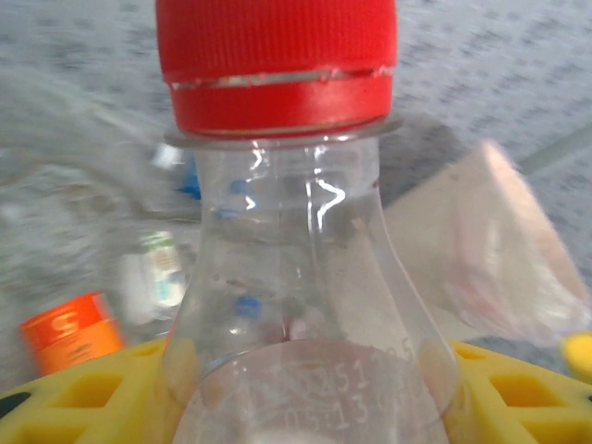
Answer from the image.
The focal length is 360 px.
In camera coordinates, the point at 550,24 has a depth of 49 centimetres.
The depth offset of the point at 542,166 relative to the point at 294,94 is 67 centimetres.
The estimated depth of the point at 124,314 from the camera is 36 centimetres.
The distance separating the point at 124,314 and the point at 294,94 is roughly 36 centimetres.
Of the two, the point at 123,315 and the point at 556,258, the one nearest the camera is the point at 123,315.
The camera sees the point at 524,104 at a depth of 62 centimetres.
